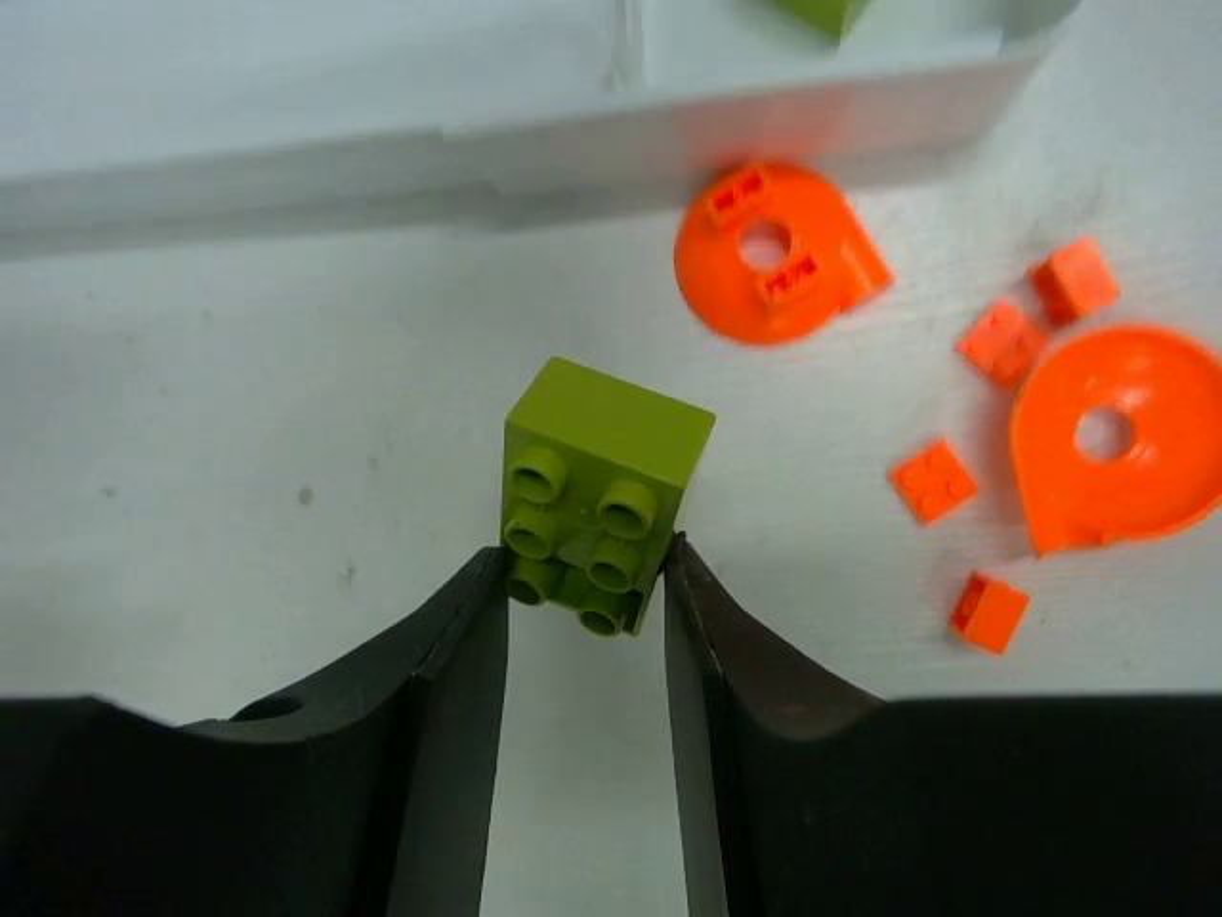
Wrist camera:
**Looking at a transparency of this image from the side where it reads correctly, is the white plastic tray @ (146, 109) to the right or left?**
left

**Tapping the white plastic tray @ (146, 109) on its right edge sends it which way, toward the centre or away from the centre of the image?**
away from the centre

